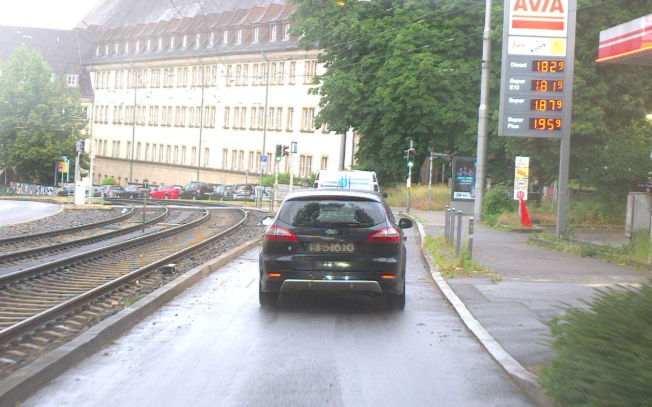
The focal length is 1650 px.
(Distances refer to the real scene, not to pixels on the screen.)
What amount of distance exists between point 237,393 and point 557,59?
32.3 m

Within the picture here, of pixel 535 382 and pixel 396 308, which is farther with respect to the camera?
pixel 396 308

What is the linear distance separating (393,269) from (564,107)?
81.1 ft

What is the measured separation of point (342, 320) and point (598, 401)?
831 centimetres

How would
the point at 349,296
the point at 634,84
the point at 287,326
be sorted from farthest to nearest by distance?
the point at 634,84, the point at 349,296, the point at 287,326

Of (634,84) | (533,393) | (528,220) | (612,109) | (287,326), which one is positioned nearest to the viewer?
(533,393)

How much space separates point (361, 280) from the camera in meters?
19.2

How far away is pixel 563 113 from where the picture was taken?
43045mm

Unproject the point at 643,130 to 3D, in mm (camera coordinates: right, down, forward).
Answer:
(10840, -2476, 56456)

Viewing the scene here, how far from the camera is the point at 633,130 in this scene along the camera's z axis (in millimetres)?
56520

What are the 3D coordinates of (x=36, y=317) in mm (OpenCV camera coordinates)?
(-3238, 1267, 18529)

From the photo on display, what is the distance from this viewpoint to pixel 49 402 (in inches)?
437

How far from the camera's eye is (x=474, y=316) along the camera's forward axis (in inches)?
752

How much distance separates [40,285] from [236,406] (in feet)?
40.2

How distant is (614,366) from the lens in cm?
864

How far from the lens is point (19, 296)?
21.1 m

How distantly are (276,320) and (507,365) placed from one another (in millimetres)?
4294

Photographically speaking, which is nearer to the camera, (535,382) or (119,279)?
(535,382)

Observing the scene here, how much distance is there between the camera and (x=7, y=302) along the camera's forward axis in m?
20.0

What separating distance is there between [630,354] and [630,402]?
0.95 ft

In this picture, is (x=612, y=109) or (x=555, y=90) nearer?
(x=555, y=90)

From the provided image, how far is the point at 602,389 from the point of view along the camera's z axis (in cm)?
869

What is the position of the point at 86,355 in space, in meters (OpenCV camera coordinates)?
(-1.95, 1.23, 13.47)
